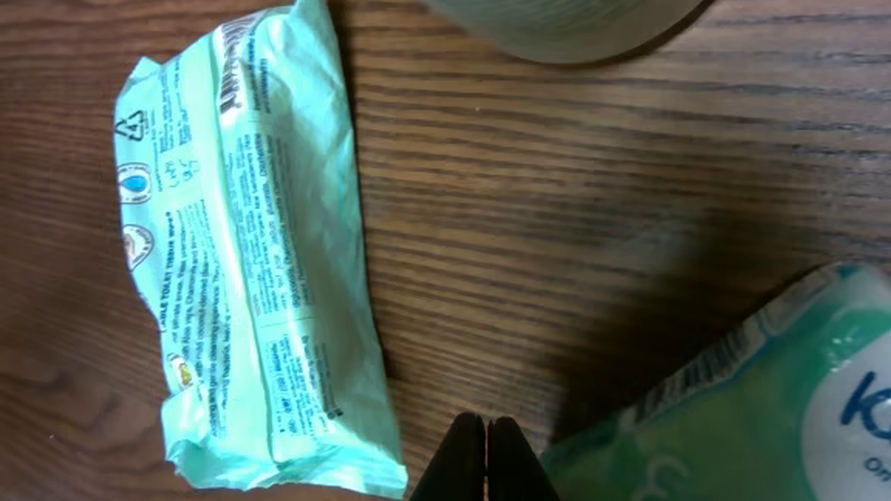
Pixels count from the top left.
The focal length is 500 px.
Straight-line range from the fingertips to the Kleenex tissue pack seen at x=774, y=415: 1.9 inches.
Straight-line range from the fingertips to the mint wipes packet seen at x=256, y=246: 2.7 inches.
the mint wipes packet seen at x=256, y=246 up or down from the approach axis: Up.
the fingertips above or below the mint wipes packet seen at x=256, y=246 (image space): Below.
